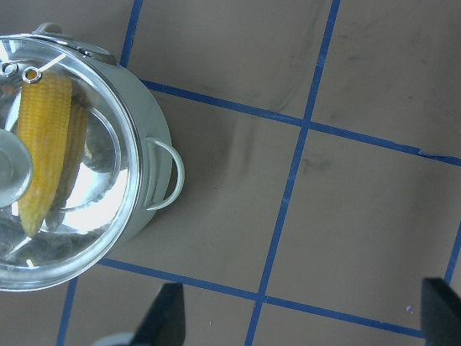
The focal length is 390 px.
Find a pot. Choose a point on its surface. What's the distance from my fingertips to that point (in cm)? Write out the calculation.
Where the fingertips would meet: pixel (300, 287), depth ≈ 16.0 cm
Pot: pixel (88, 156), depth ≈ 44.5 cm
Forward = object depth - fingertip depth = 44.5 - 16.0 = 28.5 cm
Right of the fingertips ≈ -22.3 cm
Down from the fingertips ≈ -4.3 cm
Straight-line distance = √(forward² + right² + down²) = √(28.5² + (-22.3)² + (-4.3)²) = 36.4 cm
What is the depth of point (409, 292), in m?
0.520
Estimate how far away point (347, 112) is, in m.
0.503
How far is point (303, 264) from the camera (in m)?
0.514
